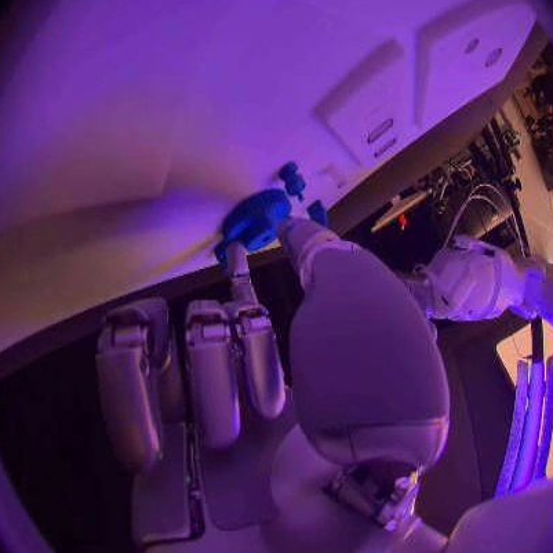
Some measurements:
So how far away from us is the small blue peg at column 293, row 177 in this picture? Answer in a sentence.
The picture puts the small blue peg at column 293, row 177 at a depth of 11.7 cm.
Is the camera more than 8 cm away from point column 273, row 185?
Yes
Distance of point column 123, row 262 from the lens? Use a full sentence.
The distance between the camera and point column 123, row 262 comes out to 9.8 cm.
For this image, is the gear at column 255, row 218 less than 5.3 cm away from the camera?
No
How far is it from the gear at column 255, row 218 over to the small blue peg at column 293, row 177? Answer in a sentence.
In the real scene, the gear at column 255, row 218 and the small blue peg at column 293, row 177 are separated by 3.5 cm, point to point.
Range to point column 261, row 144? Answer in a sentence.
Point column 261, row 144 has a depth from the camera of 8.8 cm.
Which lies at the greater depth: point column 357, row 170 or point column 246, row 170? Answer in a sentence.
Ranking point column 357, row 170 and point column 246, row 170 by depth, the farther comes out as point column 357, row 170.
